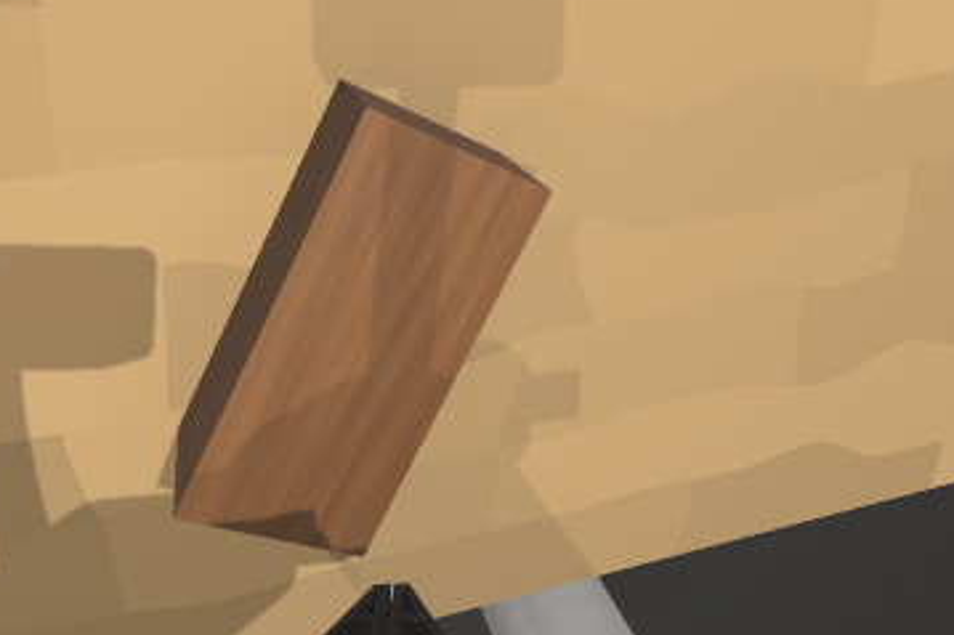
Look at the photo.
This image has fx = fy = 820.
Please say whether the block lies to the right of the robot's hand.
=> no
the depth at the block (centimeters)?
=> approx. 22.0 centimeters
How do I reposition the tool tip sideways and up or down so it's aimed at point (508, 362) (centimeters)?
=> 3.0 centimeters to the right, 0.2 centimeters up
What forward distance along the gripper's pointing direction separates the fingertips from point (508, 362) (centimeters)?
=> approx. 12.8 centimeters
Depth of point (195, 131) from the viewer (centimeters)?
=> approx. 23.5 centimeters
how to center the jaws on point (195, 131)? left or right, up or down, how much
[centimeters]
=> 6.3 centimeters to the left, 8.8 centimeters up
